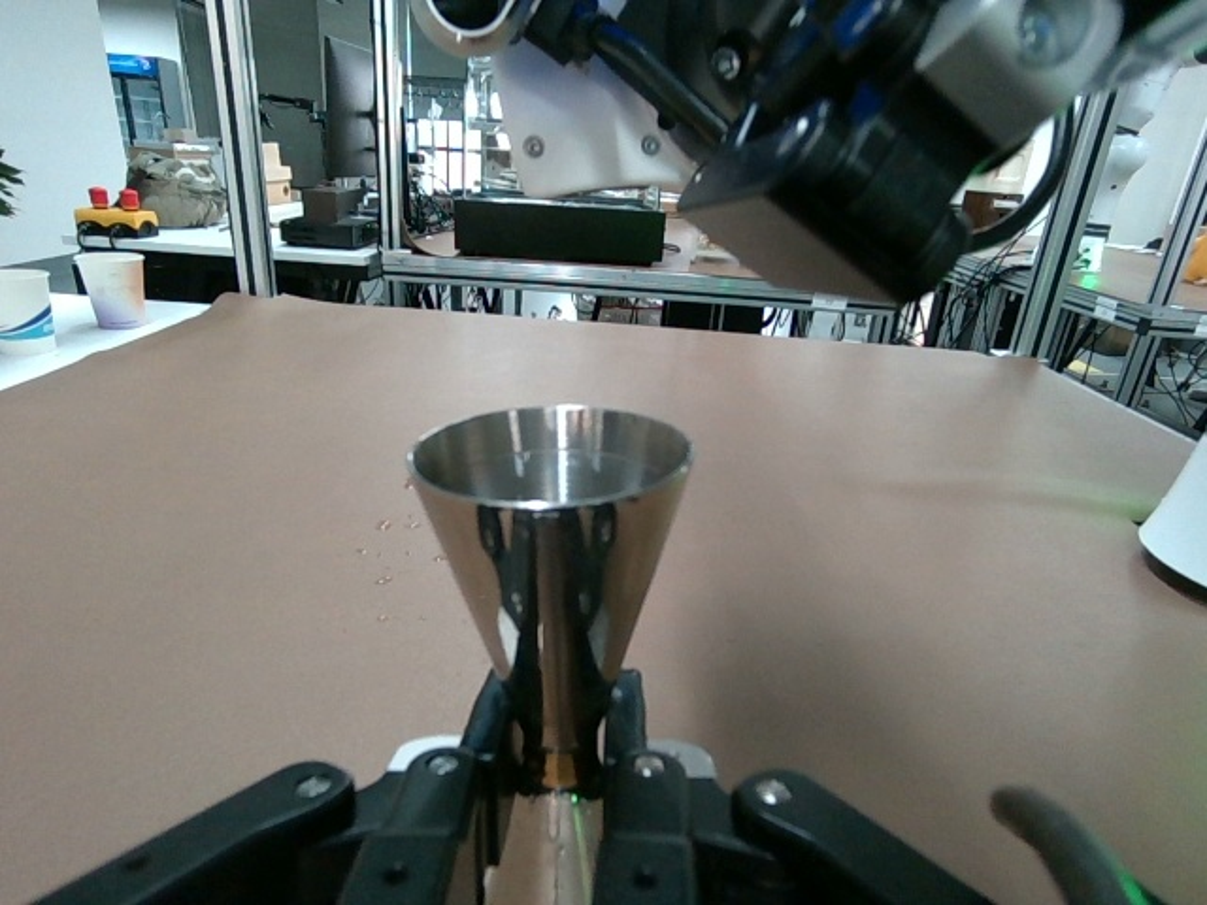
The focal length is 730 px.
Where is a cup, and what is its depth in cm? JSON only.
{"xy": [110, 274], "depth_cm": 91.5}
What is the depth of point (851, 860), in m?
0.09
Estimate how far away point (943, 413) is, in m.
0.80
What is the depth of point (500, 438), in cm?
13.4
